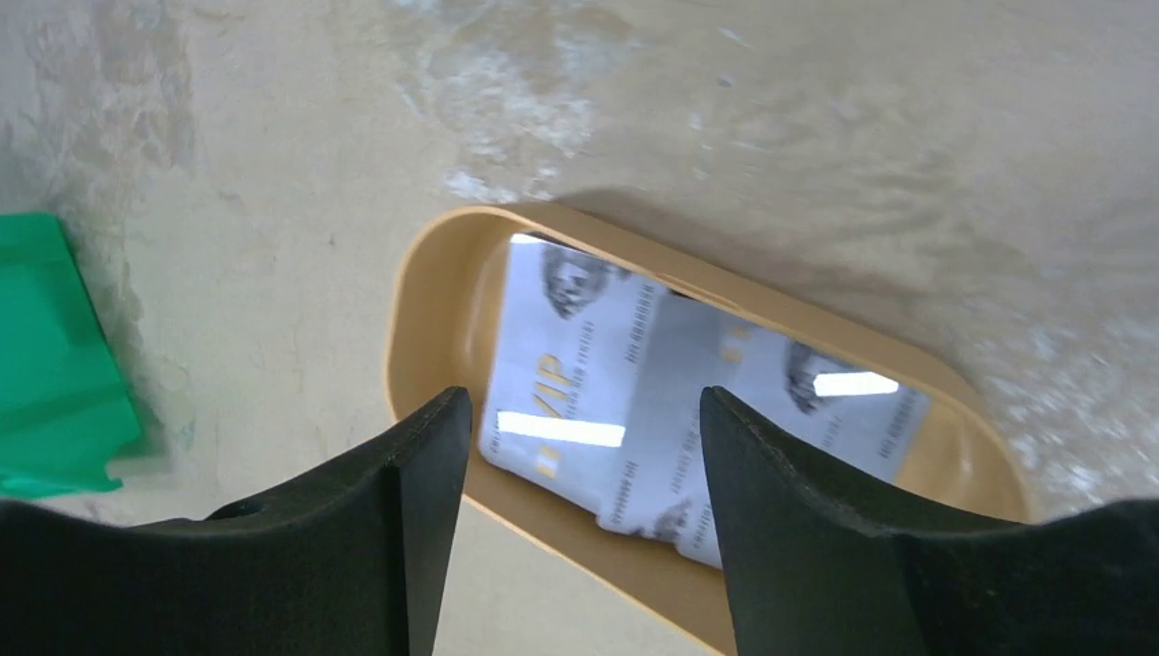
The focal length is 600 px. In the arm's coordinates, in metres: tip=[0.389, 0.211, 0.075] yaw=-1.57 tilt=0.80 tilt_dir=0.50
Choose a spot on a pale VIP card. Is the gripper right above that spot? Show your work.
Pale VIP card: at (577, 313)
Going straight down, the gripper lands at: (636, 365)
Gap right in the image: about -0.020 m
Gap up in the image: about 0.014 m
Image right, in the arm's axes = (cos(yaw), sin(yaw)) = (cos(-1.57), sin(-1.57)) = (0.001, -1.000)
Image up, in the arm's axes = (-sin(yaw), cos(yaw)) = (1.000, 0.001)
Move = gap right * image right + gap up * image up = -0.020 * (0.001, -1.000) + 0.014 * (1.000, 0.001) = (0.014, 0.020) m
Goal = tip + move = (0.389, 0.211) + (0.014, 0.020) = (0.403, 0.231) m
Length of the move = sqrt(0.014^2 + 0.020^2) = 0.024 m
Lined up (within 0.02 m)? 0.024 >= 0.02, so no
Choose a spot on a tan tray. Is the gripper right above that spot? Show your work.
Tan tray: at (960, 470)
Going straight down, the gripper lands at: (636, 365)
Gap right in the image: about 0.090 m
Gap up in the image: about -0.026 m
Image right, in the arm's axes = (cos(yaw), sin(yaw)) = (cos(-1.57), sin(-1.57)) = (0.001, -1.000)
Image up, in the arm's axes = (-sin(yaw), cos(yaw)) = (1.000, 0.001)
Move = gap right * image right + gap up * image up = 0.090 * (0.001, -1.000) + (-0.026) * (1.000, 0.001) = (-0.026, -0.090) m
Goal = tip + move = (0.389, 0.211) + (-0.026, -0.090) = (0.363, 0.121) m
Length of the move = sqrt((-0.026)^2 + (-0.090)^2) = 0.094 m
Lined up (within 0.02 m)? 0.094 >= 0.02, so no
